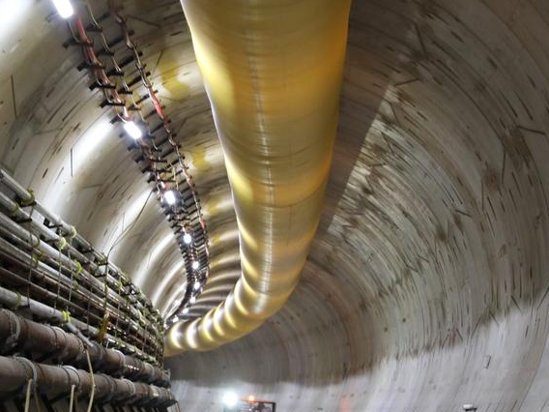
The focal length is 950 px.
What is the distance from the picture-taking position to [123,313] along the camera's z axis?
611 inches

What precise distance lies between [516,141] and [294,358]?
21.9 metres

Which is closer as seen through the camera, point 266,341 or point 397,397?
point 397,397

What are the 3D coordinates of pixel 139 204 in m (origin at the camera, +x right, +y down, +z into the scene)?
(-2.14, -0.02, 14.90)

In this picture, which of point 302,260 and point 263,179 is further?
point 302,260

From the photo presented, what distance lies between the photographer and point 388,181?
44.9 feet

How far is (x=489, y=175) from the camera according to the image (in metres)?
9.46

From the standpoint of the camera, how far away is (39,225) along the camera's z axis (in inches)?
388

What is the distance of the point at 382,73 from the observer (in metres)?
10.7

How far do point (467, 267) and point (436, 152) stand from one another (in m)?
1.53

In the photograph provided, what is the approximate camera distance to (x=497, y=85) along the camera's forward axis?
27.3ft

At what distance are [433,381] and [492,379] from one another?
3624 millimetres

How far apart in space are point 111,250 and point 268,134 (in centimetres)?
687

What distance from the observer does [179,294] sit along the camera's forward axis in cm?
2757

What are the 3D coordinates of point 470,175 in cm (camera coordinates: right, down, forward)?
(203, -31, 1016)

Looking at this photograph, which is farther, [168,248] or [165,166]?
[168,248]

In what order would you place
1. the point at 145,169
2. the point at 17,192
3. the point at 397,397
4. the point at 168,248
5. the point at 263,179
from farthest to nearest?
the point at 168,248 > the point at 397,397 > the point at 145,169 > the point at 263,179 > the point at 17,192

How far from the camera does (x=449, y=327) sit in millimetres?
12851

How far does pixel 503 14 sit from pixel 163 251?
13.3 meters

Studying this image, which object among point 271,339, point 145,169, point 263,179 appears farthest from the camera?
point 271,339

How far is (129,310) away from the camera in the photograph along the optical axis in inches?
630

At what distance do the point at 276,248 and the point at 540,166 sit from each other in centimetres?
692

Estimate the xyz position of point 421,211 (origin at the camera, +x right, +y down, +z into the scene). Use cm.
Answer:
(196, 8, 1293)
